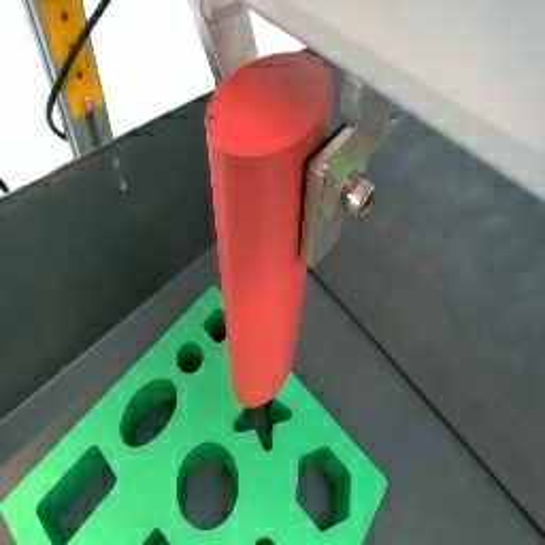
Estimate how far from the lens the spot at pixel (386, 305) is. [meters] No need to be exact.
0.42 m
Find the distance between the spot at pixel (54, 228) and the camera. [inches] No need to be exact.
12 in
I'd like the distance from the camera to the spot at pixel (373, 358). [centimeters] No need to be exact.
42 cm
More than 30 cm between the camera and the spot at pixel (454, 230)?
yes
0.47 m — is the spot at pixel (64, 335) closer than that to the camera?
yes
